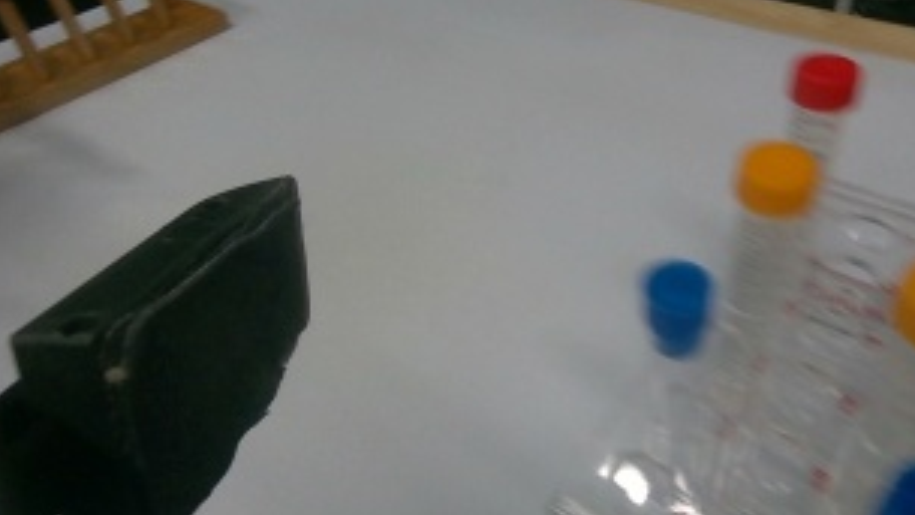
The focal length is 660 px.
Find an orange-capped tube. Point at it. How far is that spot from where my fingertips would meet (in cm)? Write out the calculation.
Where the fingertips would meet: pixel (607, 203), depth ≈ 11.2 cm
Orange-capped tube: pixel (778, 179), depth ≈ 16.8 cm
Ahead = object depth − fingertip depth = 16.8 − 11.2 = 5.6 cm
Right of the fingertips ≈ 4.8 cm
Down from the fingertips ≈ -0.3 cm
Straight-line distance = √(ahead² + right² + down²) = √(5.6² + 4.8² + (-0.3)²) = 7.4 cm
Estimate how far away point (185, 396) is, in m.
0.062
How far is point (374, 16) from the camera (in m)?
0.542
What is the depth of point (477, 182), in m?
0.365
